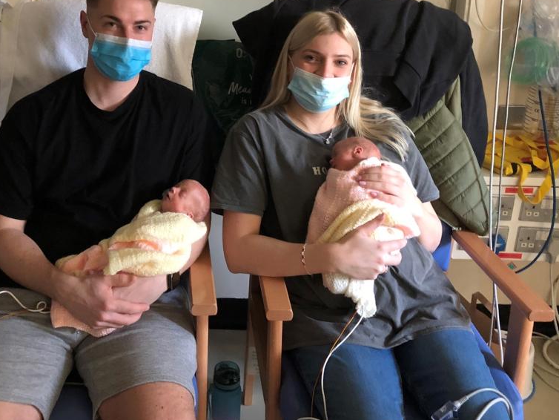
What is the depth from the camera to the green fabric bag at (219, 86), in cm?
212.1
